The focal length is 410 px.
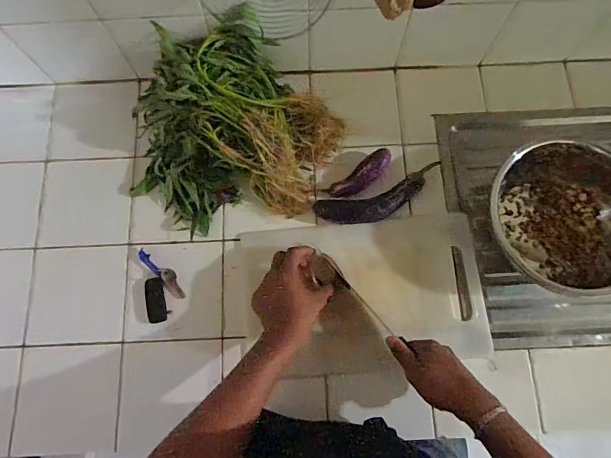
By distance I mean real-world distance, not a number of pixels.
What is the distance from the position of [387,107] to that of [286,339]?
438 mm

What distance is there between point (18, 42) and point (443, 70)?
72.2cm

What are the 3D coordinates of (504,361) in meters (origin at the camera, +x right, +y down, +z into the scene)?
(0.301, 0.201, 0.616)

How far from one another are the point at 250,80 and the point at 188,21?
0.149 m

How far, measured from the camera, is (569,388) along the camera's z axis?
0.608 meters

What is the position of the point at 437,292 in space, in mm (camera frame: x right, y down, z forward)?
(208, 100, 643)

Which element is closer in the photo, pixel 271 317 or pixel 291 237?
pixel 271 317

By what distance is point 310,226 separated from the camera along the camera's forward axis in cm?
67.6

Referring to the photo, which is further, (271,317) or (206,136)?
(206,136)

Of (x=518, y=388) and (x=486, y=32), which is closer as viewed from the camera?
(x=518, y=388)

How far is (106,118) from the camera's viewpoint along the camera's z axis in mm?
782

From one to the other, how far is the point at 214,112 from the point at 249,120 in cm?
5.4

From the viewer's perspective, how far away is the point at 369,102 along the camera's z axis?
735 mm

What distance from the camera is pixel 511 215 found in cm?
67.6

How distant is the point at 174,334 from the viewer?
636 millimetres

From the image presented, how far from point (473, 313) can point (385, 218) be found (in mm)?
200

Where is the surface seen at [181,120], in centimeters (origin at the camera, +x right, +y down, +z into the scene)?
(-19.4, -17.0, 64.0)

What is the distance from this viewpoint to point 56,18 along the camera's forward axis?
23.99 inches

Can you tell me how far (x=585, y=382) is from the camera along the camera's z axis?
60.9cm

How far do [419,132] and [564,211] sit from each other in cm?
26.7

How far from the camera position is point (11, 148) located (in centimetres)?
77.1
